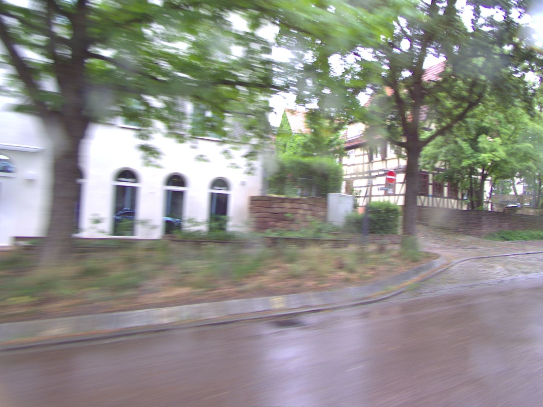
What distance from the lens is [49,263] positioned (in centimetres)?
563

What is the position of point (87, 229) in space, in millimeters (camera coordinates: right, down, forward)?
(-6349, 854, 11664)

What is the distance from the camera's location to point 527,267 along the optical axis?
353 inches

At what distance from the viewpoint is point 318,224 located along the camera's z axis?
14.0 m

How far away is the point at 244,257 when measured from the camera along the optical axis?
6.06m

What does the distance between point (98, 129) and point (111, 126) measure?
1.49 feet

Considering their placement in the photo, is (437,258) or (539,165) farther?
(539,165)

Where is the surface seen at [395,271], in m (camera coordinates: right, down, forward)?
(2.69, 1.42, 7.18)

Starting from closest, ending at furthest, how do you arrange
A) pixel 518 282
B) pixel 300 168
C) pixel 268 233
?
pixel 518 282 < pixel 268 233 < pixel 300 168

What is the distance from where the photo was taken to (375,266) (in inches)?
282

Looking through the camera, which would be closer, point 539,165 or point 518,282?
point 518,282

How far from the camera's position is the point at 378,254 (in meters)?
8.02

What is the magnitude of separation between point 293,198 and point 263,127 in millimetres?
5442

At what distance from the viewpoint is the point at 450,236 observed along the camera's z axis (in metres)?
16.8

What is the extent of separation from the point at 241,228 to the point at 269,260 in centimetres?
723

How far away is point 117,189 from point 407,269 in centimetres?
995

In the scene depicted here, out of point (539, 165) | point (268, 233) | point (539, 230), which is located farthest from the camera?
point (539, 230)

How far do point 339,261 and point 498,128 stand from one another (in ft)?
45.9

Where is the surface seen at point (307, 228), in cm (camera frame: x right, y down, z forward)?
(138, 93, 1276)

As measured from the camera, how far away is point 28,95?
5628 mm

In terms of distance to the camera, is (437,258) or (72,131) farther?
(437,258)

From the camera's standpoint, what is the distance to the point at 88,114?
6.41 m

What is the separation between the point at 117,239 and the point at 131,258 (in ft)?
13.8
